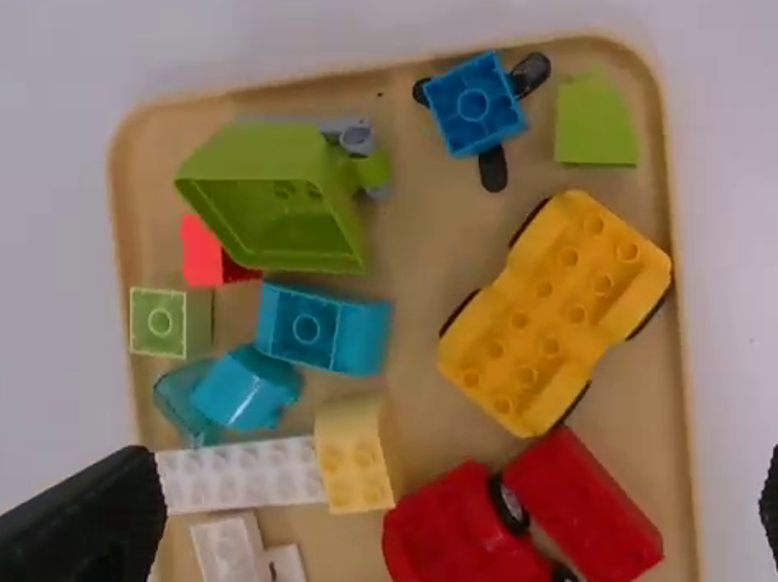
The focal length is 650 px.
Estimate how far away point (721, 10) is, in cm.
25.8
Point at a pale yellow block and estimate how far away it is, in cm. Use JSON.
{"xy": [359, 456], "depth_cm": 28.2}
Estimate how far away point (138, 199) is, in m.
0.33
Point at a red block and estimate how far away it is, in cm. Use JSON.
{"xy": [586, 512], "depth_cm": 26.0}
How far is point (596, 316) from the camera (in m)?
0.25
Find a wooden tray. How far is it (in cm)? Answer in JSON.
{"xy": [681, 421], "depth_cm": 26.8}
